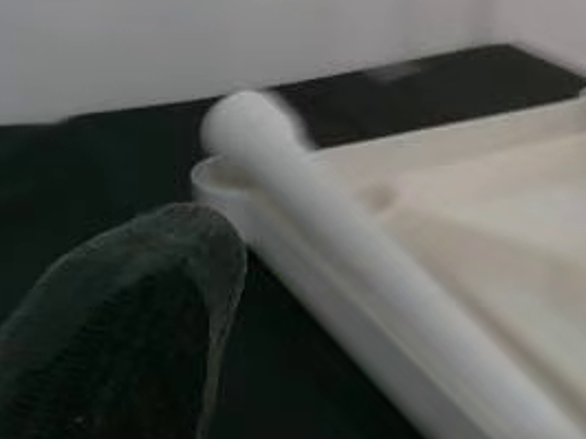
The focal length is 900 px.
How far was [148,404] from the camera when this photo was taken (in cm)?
7.8

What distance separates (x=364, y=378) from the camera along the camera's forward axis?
0.385 m

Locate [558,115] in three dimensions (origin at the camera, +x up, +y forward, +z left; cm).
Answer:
(7.5, 63.9, -19.4)

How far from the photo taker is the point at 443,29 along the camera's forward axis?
0.768 meters

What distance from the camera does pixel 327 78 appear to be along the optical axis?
2.428ft

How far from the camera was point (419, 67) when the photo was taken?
0.786 metres

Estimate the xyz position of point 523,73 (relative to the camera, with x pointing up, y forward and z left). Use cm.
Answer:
(13.0, 78.2, -20.5)

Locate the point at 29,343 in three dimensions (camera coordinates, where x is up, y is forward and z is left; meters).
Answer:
(-0.009, 0.074, 0.020)

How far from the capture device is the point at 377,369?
381 mm

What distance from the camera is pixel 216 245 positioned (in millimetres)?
96

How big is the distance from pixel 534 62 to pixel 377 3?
17.8cm

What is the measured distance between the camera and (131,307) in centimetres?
7.9

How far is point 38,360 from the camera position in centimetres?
7.2
